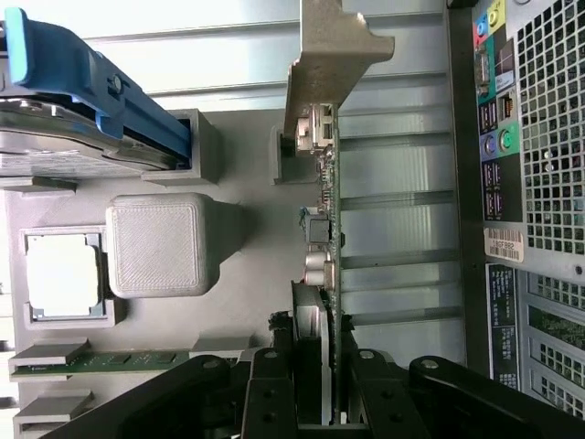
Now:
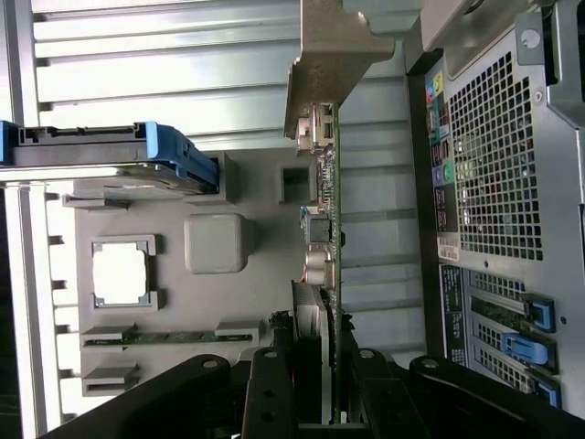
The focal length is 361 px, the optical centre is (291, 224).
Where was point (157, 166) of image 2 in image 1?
[54, 110]
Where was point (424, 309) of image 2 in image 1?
[465, 322]
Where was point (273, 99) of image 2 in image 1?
[267, 44]
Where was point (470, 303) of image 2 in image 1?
[527, 315]
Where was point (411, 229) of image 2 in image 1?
[448, 217]
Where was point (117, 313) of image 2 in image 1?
[62, 328]
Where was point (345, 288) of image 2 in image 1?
[358, 293]
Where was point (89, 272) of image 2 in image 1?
[25, 273]
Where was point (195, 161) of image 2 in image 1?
[142, 114]
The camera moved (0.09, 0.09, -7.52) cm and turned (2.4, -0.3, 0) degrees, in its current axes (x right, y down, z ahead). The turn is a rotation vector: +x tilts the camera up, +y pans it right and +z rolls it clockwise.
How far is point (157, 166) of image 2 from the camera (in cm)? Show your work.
Same point in image 1: (54, 110)
Lens distortion: small
With the camera's turn undone = (54, 110) rotated by (-2.4, 0.3, 0) degrees = (60, 127)
Disparity in x = 60 - 157 = -97 px
Pixels from centre = 60 - 291 = -231 px
Depth = (focal length * move right - pixels from centre * move ahead) / disparity = (361 * 0.09 - (-231) * (-7.52)) / (-97) = (32.49 - 1737.12) / (-97) = -1704.63 / (-97) = 17.6 cm
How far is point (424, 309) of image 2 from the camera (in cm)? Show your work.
Same point in image 1: (465, 322)
Lens distortion: small
With the camera's turn undone = (465, 322) rotated by (-2.4, 0.3, 0) degrees = (470, 339)
Disparity in x = 470 - 424 = 46 px
Pixels from centre = 470 - 291 = 179 px
Depth = (focal length * move right - pixels from centre * move ahead) / disparity = (361 * 0.09 - 179 * (-7.52)) / 46 = (32.49 - (-1346.08)) / 46 = 1378.57 / 46 = 30.0 cm
